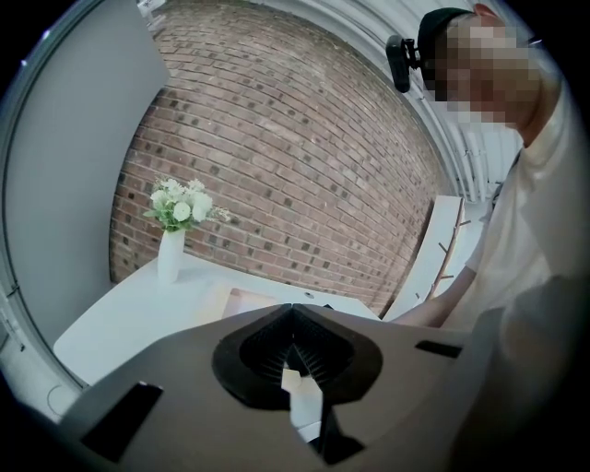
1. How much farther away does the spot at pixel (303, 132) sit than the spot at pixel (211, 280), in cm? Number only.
10.8
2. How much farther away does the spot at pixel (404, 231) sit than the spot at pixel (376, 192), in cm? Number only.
18.5
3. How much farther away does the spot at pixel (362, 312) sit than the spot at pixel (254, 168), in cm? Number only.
17.9
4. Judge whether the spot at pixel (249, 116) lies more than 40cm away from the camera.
yes
